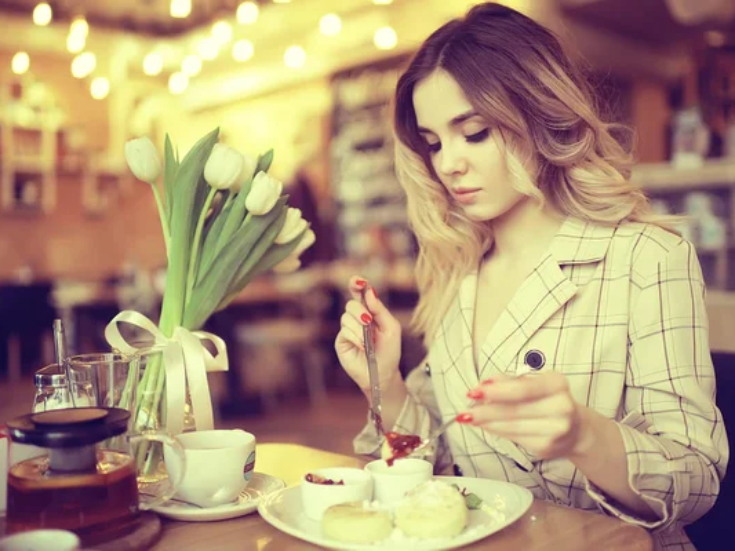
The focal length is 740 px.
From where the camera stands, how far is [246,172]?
123 centimetres

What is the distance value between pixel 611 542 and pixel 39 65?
9.06 meters

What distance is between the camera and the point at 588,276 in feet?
4.48

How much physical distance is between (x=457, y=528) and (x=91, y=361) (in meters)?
0.57

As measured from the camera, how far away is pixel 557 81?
1.38 m

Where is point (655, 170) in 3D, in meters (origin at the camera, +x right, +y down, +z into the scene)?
(1.62, -0.59, 4.17)

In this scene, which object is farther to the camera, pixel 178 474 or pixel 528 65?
pixel 528 65

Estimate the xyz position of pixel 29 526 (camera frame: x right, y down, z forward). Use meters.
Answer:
(-0.40, 0.30, 0.89)

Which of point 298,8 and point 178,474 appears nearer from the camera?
point 178,474

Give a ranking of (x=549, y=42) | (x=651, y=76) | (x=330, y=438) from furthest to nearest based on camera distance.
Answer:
1. (x=651, y=76)
2. (x=330, y=438)
3. (x=549, y=42)

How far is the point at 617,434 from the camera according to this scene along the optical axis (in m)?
1.04

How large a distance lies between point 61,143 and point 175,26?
1933mm

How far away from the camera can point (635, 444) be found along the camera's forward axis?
105 cm

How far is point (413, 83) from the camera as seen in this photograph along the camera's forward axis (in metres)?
1.54

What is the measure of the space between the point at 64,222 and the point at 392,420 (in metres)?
8.17

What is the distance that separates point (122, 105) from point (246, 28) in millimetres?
1989

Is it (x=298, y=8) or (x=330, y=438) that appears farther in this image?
(x=298, y=8)

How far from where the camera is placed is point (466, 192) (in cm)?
140

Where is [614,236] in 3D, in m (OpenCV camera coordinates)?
(0.46, -0.07, 1.38)

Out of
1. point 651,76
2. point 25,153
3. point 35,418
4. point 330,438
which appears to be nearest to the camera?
point 35,418

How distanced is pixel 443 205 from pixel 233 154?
61 centimetres

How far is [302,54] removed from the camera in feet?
20.0

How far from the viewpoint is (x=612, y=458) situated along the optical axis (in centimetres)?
103
